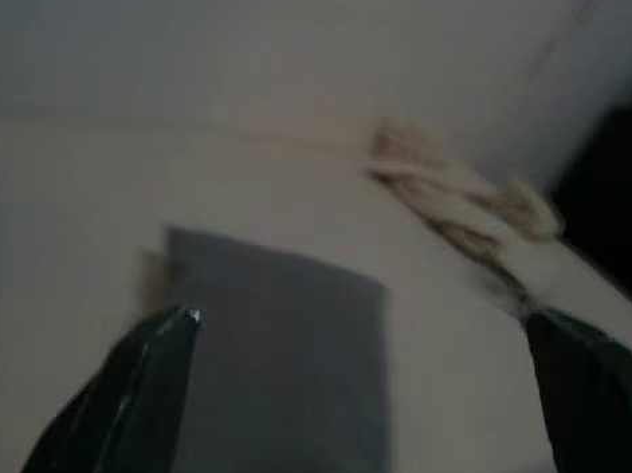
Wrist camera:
**Depth estimate for point column 246, row 403, please. [cm] Reply in plain English.**
42.8 centimetres or so.

**Along the viewing direction, how far away is point column 252, row 355? [cm] Reply in plain English.**
46.9 centimetres, roughly.

**Report the depth value at the pillow near column 275, row 389. [cm] Reply in plain English.**
Its depth is about 44.7 centimetres.

**What depth does the camera see point column 472, row 249 at? [cm] Reply in plain English.**
About 100.5 centimetres from the camera.

**Please compute the straight-line distance between the pillow near column 275, row 389 and point column 513, row 236. [cm] Reply in plain English.**
Around 71.5 centimetres.

**Depth of point column 183, row 138 from the viewer? [cm] Reply in plain English.**
Looks like 94.3 centimetres.

**What's the z-distance of point column 513, row 236 from the camera? [cm] Reply in plain English.**
Somewhere near 102.3 centimetres.

**Check whether the distance from the camera to point column 160, row 170 is below 100 centimetres.**
Yes.

